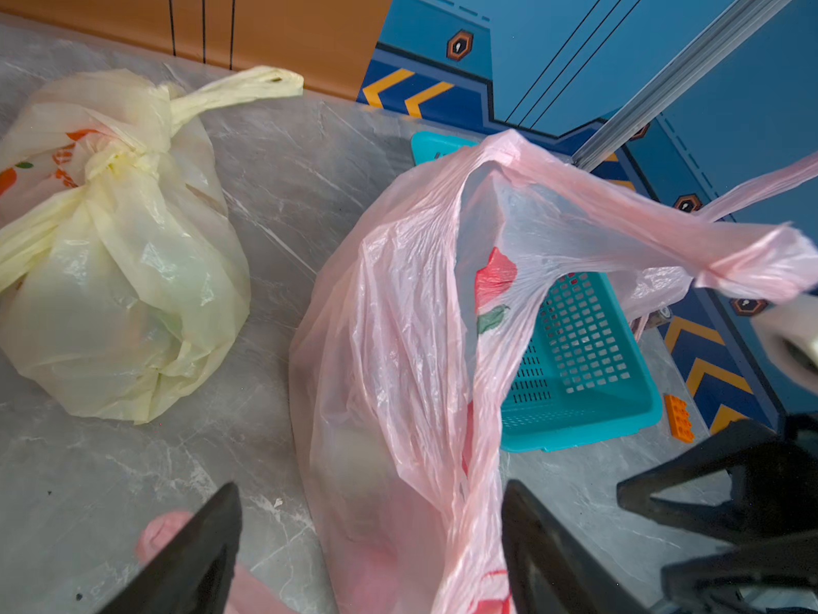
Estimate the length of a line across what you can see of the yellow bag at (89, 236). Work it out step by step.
Physical size ≈ 22.0 cm
Opposite edges: (51, 395), (130, 72)
Size in the image = sqrt((130 - 51)^2 + (395 - 72)^2) = 333 px
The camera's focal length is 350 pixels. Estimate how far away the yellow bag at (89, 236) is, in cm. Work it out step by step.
Depth = focal length * physical size / size in the image = 350 * 22.0 / 333 = 23.1 cm
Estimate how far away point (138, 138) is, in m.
0.230
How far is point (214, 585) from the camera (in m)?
0.081
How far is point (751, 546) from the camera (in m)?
0.150
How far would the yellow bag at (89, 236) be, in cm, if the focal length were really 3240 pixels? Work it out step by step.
Depth = focal length * physical size / size in the image = 3240 * 22.0 / 333 = 214.1 cm
